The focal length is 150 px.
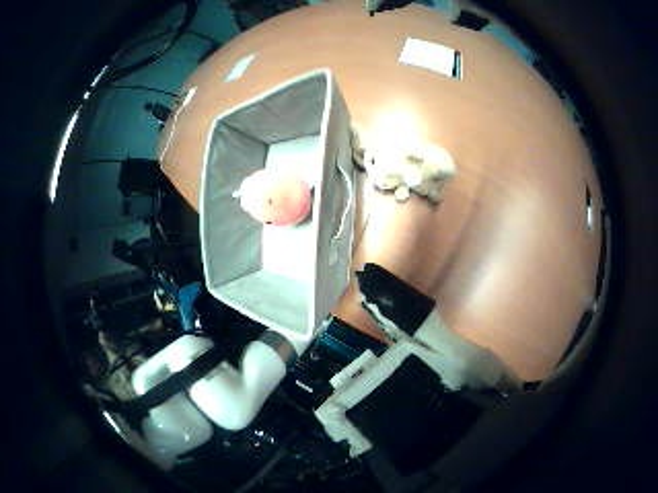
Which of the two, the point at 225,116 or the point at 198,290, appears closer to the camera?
the point at 225,116

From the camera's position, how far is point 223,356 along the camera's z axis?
209mm

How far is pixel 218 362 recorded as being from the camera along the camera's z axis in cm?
19.1

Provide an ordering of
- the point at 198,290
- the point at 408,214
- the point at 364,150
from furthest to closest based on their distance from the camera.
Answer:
the point at 198,290 → the point at 408,214 → the point at 364,150

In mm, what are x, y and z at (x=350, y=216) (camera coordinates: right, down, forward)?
(43, -44, 268)

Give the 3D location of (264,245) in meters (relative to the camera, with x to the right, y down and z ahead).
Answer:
(-0.159, 0.010, 0.379)

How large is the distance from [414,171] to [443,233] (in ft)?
0.410

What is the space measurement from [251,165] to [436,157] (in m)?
0.356

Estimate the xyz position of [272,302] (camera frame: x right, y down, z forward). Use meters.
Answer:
(-0.093, 0.106, 0.246)

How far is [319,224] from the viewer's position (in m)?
0.149

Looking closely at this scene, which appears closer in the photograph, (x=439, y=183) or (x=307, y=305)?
(x=439, y=183)

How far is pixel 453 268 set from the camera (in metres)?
0.229

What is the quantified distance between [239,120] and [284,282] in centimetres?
34.3

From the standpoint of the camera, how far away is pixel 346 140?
202mm

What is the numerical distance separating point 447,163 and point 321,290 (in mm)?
234

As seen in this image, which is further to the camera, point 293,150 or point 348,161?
point 293,150

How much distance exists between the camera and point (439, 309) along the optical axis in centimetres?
24.4

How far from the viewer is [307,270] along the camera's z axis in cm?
34.0

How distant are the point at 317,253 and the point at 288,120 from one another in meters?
0.250

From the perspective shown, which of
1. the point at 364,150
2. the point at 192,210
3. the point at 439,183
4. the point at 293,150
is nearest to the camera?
the point at 439,183

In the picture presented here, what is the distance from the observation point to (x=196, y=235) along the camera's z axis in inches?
86.65

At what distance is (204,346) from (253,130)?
0.445 m

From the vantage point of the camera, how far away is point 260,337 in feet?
0.884
